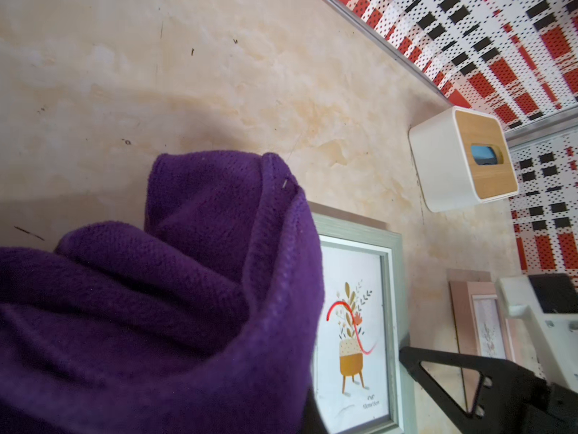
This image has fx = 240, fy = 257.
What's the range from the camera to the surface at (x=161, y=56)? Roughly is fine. 18 cm
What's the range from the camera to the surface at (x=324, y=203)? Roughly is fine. 25 cm
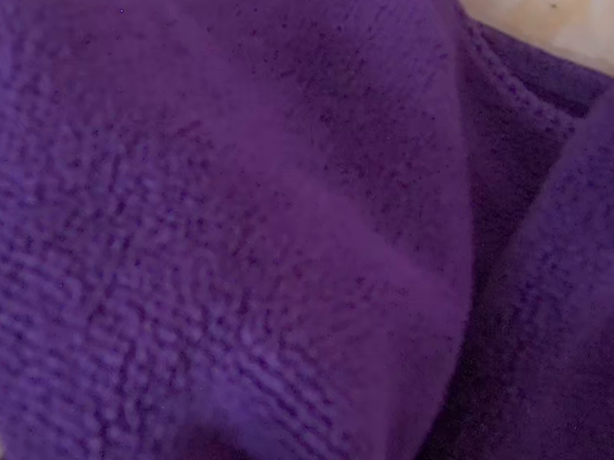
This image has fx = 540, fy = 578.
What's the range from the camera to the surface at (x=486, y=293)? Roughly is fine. 10 cm
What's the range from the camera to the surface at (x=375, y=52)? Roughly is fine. 10 cm
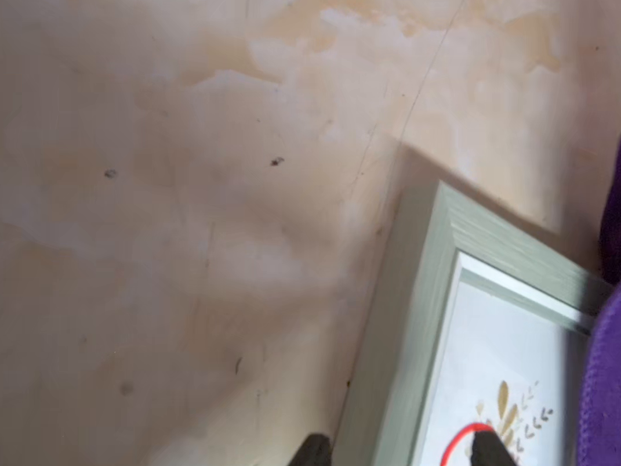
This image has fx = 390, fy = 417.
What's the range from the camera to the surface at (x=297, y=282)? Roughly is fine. 12 cm
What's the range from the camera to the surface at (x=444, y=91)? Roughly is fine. 15 cm
